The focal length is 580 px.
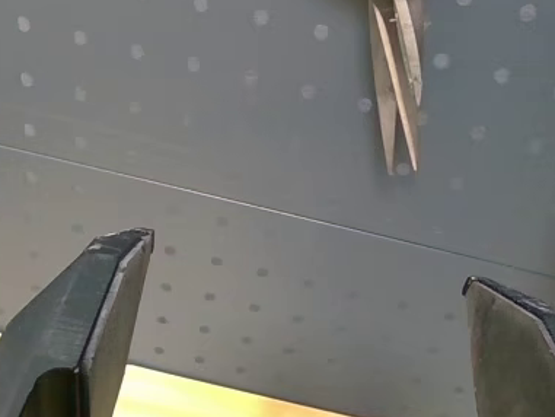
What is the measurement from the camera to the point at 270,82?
237 millimetres

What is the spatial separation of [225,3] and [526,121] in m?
0.127

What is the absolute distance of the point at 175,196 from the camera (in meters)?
0.271

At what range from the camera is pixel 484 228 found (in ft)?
0.856

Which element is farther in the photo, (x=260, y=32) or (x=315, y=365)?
(x=315, y=365)

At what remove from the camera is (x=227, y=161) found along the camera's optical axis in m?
0.258

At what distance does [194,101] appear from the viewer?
0.245m

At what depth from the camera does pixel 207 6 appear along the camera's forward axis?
0.224 meters

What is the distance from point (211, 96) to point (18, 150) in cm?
9.8

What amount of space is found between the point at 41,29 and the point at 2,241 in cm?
11.8

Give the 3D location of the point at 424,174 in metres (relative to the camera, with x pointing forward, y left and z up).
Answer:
(0.250, -0.063, 0.014)

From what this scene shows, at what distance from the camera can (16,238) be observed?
29.6cm

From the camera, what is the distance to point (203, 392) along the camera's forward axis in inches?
12.41

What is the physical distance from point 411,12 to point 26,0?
0.486 ft

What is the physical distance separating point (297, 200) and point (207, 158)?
0.147 ft

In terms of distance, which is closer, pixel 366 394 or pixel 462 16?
pixel 462 16

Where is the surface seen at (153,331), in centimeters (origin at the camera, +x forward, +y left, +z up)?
(31.9, 6.9, -6.9)

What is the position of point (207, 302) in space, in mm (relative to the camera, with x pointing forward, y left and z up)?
(304, 37, -50)

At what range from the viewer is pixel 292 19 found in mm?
222

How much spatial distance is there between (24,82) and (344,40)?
13.7 centimetres
